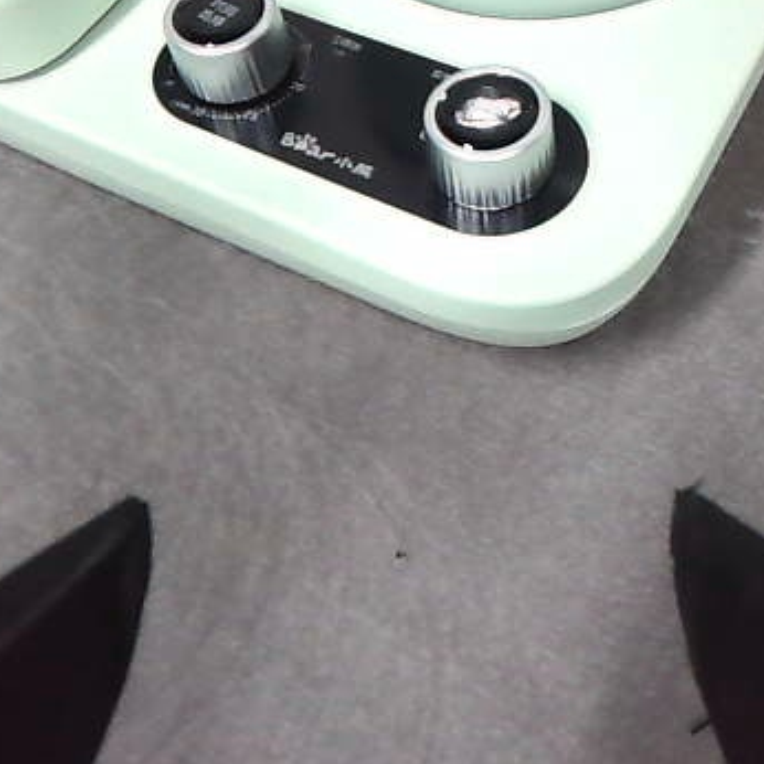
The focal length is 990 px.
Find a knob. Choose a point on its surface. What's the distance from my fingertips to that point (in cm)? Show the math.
Where the fingertips would meet: at (416, 527), depth ≈ 12.3 cm
Knob: at (226, 32), depth ≈ 28.0 cm
Ahead = object depth − fingertip depth = 28.0 − 12.3 = 15.7 cm
Right of the fingertips ≈ -5.2 cm
Down from the fingertips ≈ -10.2 cm
Distance = √(ahead² + right² + down²) = √(15.7² + (-5.2)² + (-10.2)²) = 19.4 cm
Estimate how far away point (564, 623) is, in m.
0.26
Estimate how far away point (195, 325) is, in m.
0.32
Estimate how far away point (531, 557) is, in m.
0.27
